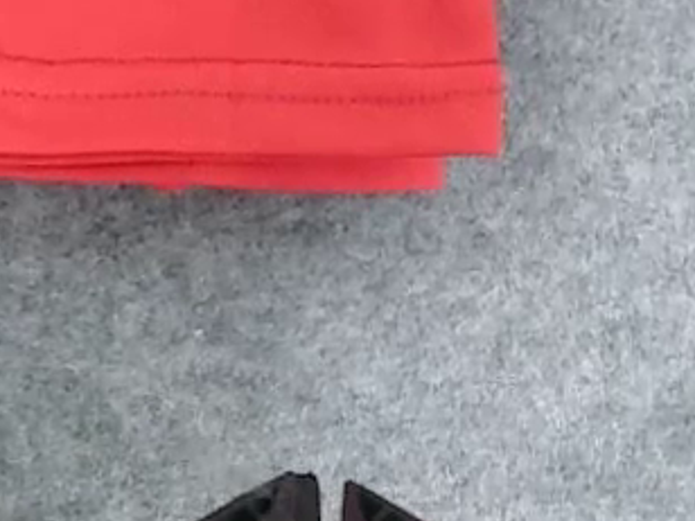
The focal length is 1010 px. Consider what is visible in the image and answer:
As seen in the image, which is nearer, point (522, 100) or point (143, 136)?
point (143, 136)

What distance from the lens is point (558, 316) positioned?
0.25 metres

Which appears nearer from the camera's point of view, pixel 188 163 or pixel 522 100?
pixel 188 163

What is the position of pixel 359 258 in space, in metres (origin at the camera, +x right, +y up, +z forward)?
(0.003, 0.000, 0.236)

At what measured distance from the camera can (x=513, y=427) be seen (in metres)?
0.25

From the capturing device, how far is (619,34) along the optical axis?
0.25 metres

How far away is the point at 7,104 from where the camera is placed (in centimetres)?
18.7

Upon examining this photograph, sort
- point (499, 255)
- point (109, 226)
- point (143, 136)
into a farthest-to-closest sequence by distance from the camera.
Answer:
point (499, 255), point (109, 226), point (143, 136)

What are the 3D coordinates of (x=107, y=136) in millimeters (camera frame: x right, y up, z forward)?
(-43, 22, 189)

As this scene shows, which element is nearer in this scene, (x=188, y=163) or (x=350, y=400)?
(x=188, y=163)

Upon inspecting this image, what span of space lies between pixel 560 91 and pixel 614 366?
2.76 inches

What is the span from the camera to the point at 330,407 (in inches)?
9.26

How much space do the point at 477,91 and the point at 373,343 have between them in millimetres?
65

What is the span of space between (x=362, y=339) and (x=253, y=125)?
6.5 cm

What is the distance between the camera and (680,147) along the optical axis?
0.843ft

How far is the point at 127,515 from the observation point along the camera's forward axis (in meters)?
0.22

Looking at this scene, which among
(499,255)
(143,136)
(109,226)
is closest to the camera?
(143,136)

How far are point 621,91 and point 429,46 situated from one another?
0.07 meters

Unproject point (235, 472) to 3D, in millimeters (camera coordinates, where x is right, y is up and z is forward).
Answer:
(-25, -48, 230)

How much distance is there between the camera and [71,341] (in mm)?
219

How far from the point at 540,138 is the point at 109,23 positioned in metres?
0.11

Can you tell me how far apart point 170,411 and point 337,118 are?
76 millimetres

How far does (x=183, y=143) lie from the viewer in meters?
0.19
